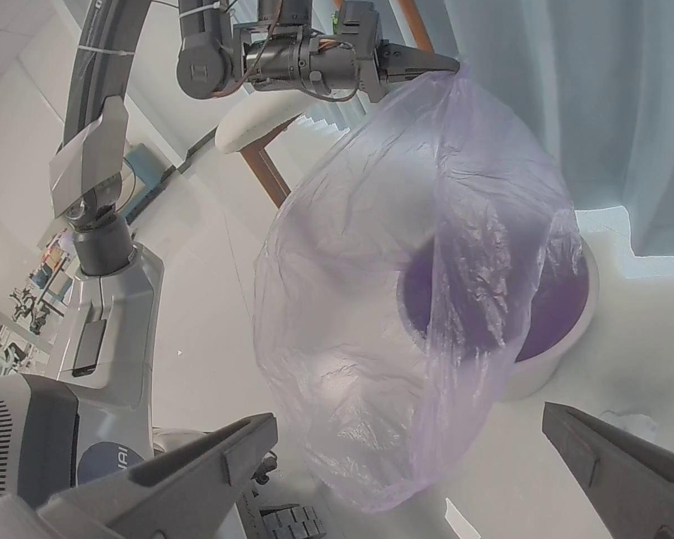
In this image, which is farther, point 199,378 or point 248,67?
point 199,378

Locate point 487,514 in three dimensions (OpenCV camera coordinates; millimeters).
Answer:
(215, 397, 326)

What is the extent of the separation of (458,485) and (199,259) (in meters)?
1.331

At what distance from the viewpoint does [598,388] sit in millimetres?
340

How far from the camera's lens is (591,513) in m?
0.238

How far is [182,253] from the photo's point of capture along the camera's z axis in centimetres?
148.4

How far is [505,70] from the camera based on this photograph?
17.17 inches

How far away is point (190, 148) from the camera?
9.771 feet

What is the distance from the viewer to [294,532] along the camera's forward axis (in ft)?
1.112

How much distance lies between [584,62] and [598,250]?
1.361ft

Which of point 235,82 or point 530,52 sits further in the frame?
point 530,52

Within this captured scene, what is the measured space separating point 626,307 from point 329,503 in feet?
2.307

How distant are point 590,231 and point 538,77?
0.390m

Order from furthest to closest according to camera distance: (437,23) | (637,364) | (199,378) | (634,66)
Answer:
1. (199,378)
2. (437,23)
3. (637,364)
4. (634,66)

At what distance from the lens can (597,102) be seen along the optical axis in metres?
0.326

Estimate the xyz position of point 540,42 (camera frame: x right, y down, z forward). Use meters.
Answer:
(0.316, -0.396, 0.328)

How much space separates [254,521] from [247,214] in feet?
4.134

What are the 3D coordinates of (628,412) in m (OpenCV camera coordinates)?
(0.468, 0.246, 0.286)

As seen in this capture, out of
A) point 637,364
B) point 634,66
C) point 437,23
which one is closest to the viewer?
point 634,66

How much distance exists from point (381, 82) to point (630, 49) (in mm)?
420

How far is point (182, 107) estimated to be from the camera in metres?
2.675

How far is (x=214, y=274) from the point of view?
1.171m
